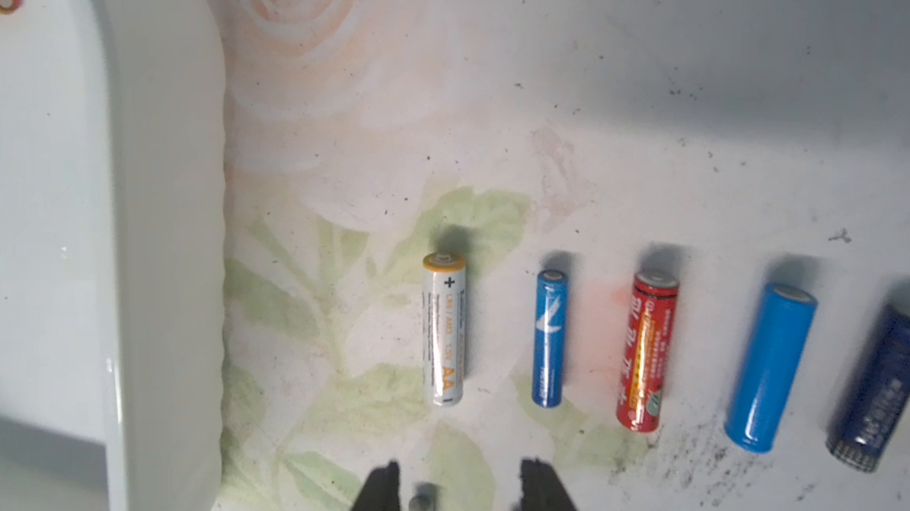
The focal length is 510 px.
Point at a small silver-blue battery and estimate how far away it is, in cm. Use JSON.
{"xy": [550, 324], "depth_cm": 16.6}
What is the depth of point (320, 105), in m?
0.173
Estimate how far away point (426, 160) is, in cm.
17.1
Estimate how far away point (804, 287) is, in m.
0.159
